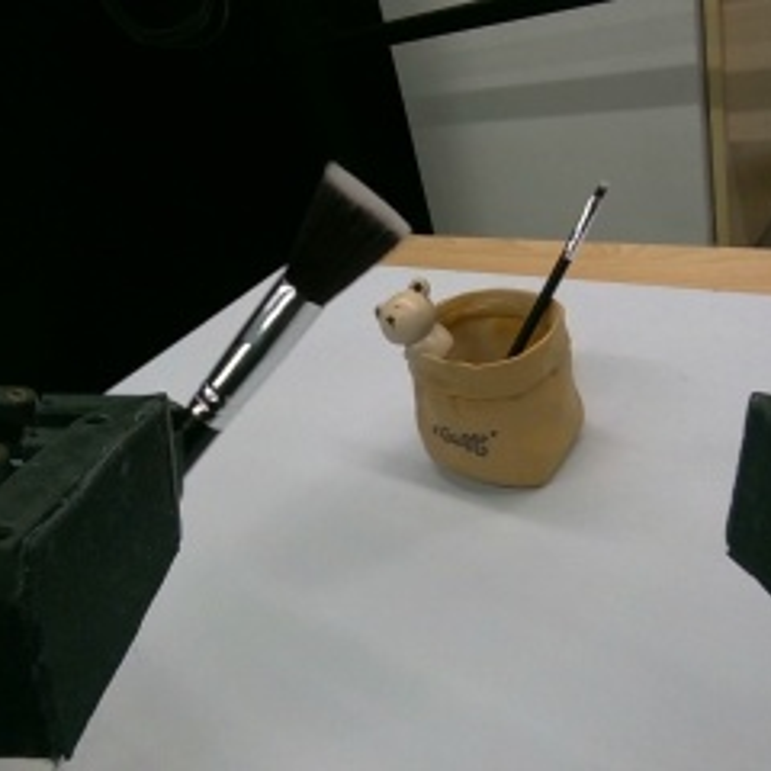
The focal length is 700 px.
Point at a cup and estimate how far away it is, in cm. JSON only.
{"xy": [499, 406], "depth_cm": 31.7}
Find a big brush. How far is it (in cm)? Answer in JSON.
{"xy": [297, 297], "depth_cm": 18.2}
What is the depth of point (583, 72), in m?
1.42
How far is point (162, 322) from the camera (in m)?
1.33
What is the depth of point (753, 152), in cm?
152.1
